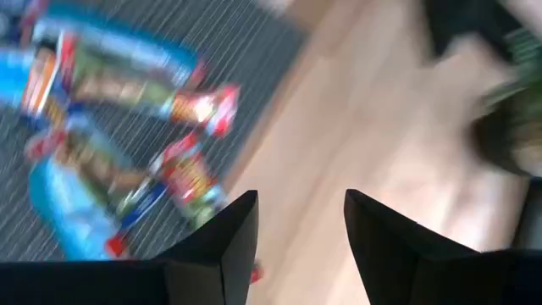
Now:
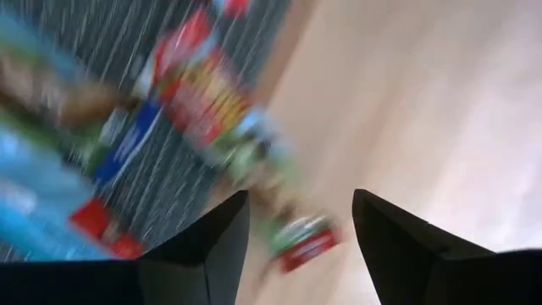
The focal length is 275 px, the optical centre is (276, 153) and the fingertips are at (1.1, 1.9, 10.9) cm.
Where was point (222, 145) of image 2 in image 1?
[193, 206]
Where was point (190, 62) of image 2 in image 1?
[183, 157]
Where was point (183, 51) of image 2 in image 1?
[179, 151]
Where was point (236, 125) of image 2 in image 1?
[203, 195]
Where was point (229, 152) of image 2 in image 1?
[196, 210]
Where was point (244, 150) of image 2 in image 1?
[205, 210]
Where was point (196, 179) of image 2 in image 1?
[179, 231]
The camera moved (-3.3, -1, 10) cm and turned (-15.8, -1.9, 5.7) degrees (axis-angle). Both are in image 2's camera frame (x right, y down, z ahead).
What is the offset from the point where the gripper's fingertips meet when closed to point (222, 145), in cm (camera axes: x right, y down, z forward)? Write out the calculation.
Same point in image 1: (193, 206)
Lens distortion: small
Without the rotation = (193, 206) rotated by (15.8, 1.9, -5.7) degrees = (206, 137)
Disparity in x = 206 - 222 = -16 px
Pixels from centre = 206 - 276 = -70 px
Depth = (focal length · move right - pixels from centre · move ahead) / disparity = (275 · (-3.3) - (-70) · 10) / (-16) = (-907.5 - (-700)) / (-16) = -207.5 / (-16) = 13.0 cm
Right of the camera = (x - centre x) · depth / focal length = (222 - 276) · 13.0 / 275 = -2.6 cm
Down from the camera = (y - centre y) · depth / focal length = (145 - 153) · 13.0 / 275 = -0.4 cm
Offset = (right, down, depth) - fingertips = (-2.6, -0.4, 13.0) - (1.1, 1.9, 10.9) = (-3.7, -2.3, 2.1) cm
Between the fingers? no
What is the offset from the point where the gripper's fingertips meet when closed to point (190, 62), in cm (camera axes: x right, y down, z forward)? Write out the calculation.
Same point in image 1: (183, 157)
Lens distortion: small
Without the rotation = (183, 157) rotated by (15.8, 1.9, -5.7) degrees = (188, 89)
Disparity in y = 89 - 62 = 27 px
Pixels from centre = 89 - 153 = -64 px
Depth = (focal length · move down - pixels from centre · move ahead) / disparity = (275 · (-1) - (-64) · 10) / 27 = (-275 - (-640)) / 27 = 365 / 27 = 13.5 cm
Right of the camera = (x - centre x) · depth / focal length = (190 - 276) · 13.5 / 275 = -4.2 cm
Down from the camera = (y - centre y) · depth / focal length = (62 - 153) · 13.5 / 275 = -4.5 cm
Offset = (right, down, depth) - fingertips = (-4.2, -4.5, 13.5) - (1.1, 1.9, 10.9) = (-5.3, -6.4, 2.6) cm
Between the fingers? no
